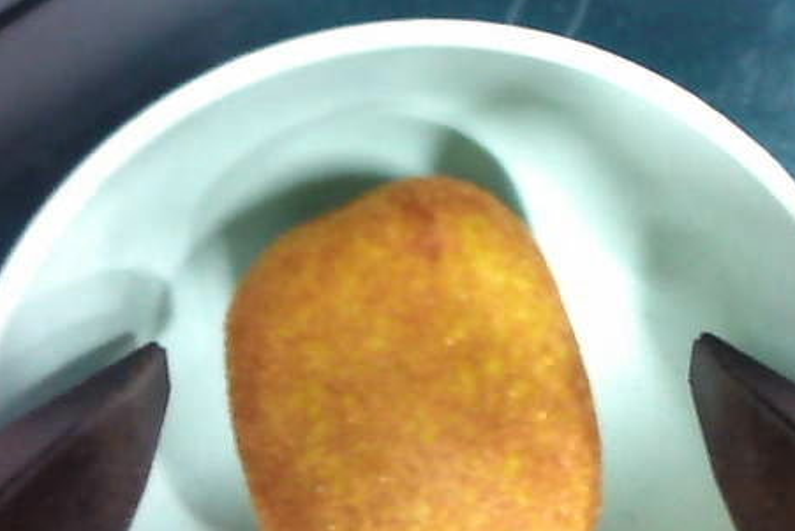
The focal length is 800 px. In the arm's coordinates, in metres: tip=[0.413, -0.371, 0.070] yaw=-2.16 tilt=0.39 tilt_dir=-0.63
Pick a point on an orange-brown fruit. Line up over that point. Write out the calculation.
Orange-brown fruit: pixel (411, 399)
Going straight down, the gripper lands at: (439, 360)
Offset right in the image ≈ -0.003 m
Offset up in the image ≈ -0.002 m
Image right, in the arm's axes = (cos(yaw), sin(yaw)) = (cos(-2.16), sin(-2.16)) = (-0.556, -0.831)
Image up, in the arm's axes = (-sin(yaw), cos(yaw)) = (0.831, -0.556)
Move = offset right · image right + offset up · image up = -0.003 · (-0.556, -0.831) + (-0.002) · (0.831, -0.556) = (0.000, 0.004) m
Goal = tip + move = (0.413, -0.371) + (0.000, 0.004) = (0.413, -0.367) m
Length of the move = √(0.000² + 0.004²) = 0.004 m
Already lined up (within 0.02 m)? 0.004 < 0.02, so yes
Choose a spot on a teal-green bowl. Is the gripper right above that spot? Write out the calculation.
Teal-green bowl: pixel (702, 223)
Going straight down, the gripper lands at: (439, 360)
Offset right in the image ≈ 0.042 m
Offset up in the image ≈ 0.021 m
Image right, in the arm's axes = (cos(yaw), sin(yaw)) = (cos(-2.16), sin(-2.16)) = (-0.556, -0.831)
Image up, in the arm's axes = (-sin(yaw), cos(yaw)) = (0.831, -0.556)
Move = offset right · image right + offset up · image up = 0.042 · (-0.556, -0.831) + 0.021 · (0.831, -0.556) = (-0.006, -0.047) m
Goal = tip + move = (0.413, -0.371) + (-0.006, -0.047) = (0.407, -0.418) m
Length of the move = √((-0.006)² + (-0.047)²) = 0.047 m
Lined up (within 0.02 m)? 0.047 ≥ 0.02, so no
